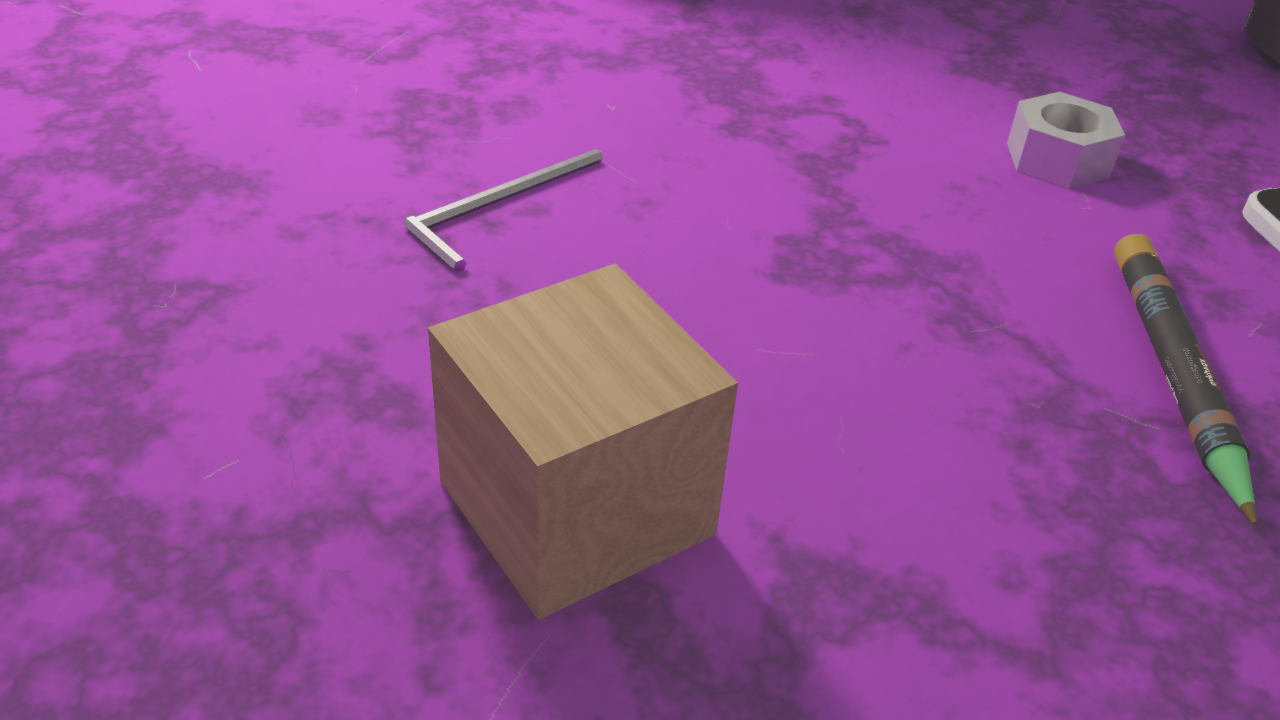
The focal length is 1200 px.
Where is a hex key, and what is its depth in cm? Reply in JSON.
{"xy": [487, 199], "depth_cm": 37.7}
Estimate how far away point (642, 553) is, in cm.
26.7
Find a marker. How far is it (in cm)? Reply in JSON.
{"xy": [1187, 370], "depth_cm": 31.9}
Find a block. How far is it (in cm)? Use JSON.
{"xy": [580, 434], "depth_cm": 23.5}
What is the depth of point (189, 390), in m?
0.308
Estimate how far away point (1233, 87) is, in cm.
46.9
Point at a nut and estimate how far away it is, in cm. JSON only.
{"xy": [1062, 148], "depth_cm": 39.8}
